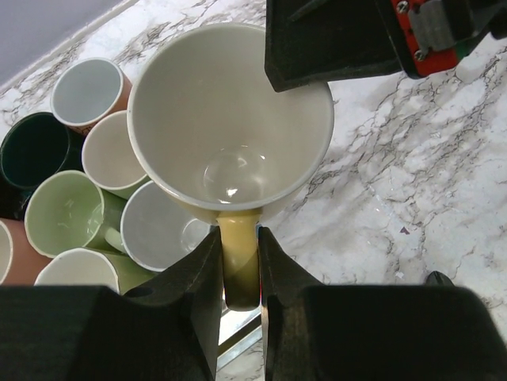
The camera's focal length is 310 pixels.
Suppose the picture is mirrored left-to-right. Is the dark green mug @ <40, 147> then to the left or right of the yellow mug @ <231, 146>?
right
Putting the dark green mug @ <40, 147> into the spot the yellow mug @ <231, 146> currently occupies means moving it which way in the image, left or right?
right
With view-space z negative in front of the camera, would the yellow mug @ <231, 146> or the dark green mug @ <40, 147> have a z of smaller magnitude? Answer the dark green mug @ <40, 147> or the yellow mug @ <231, 146>.
the yellow mug
Would nudging the camera leftward bring the light green mug @ <71, 213> closer to the middle of the view?
yes
From the camera's view, which way should the gripper move to reach the light green mug @ <71, 213>: left or right?
left
If the light green mug @ <71, 213> were put where the yellow mug @ <231, 146> is and the yellow mug @ <231, 146> where the light green mug @ <71, 213> is, would the yellow mug @ <231, 146> be moving toward the camera?
no
